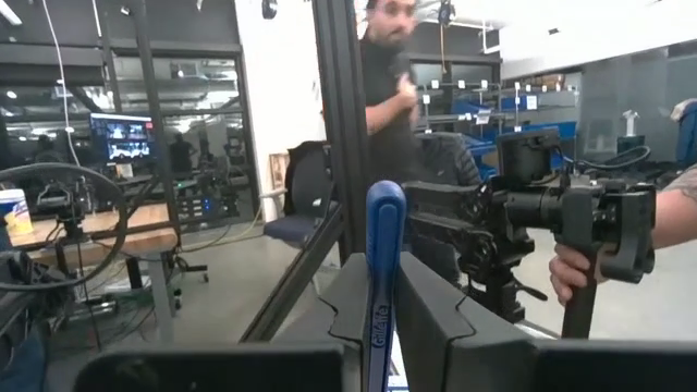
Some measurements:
- From the camera, how far is the point at column 45, row 115? In cm, please. Digits only.
= 341
- I want to know how far the point at column 606, row 98 is from the camera. In cm, please. Digits only.
= 470
- Which object lies further away from the lens, the point at column 525, row 94 or the point at column 244, row 41?
= point at column 525, row 94
- need distance the point at column 525, row 94 to the point at column 87, row 133
In cm, please. Digits only.
= 522
- The point at column 87, row 133 further away than the point at column 86, row 305? Answer yes or no.
= Yes
- Let me know the depth of the point at column 599, row 84. In cm, please. Digits only.
= 471
- Could you tell me how far apart the point at column 606, row 98 and the point at column 45, row 115 really are? In cm, please. Digits only.
= 658
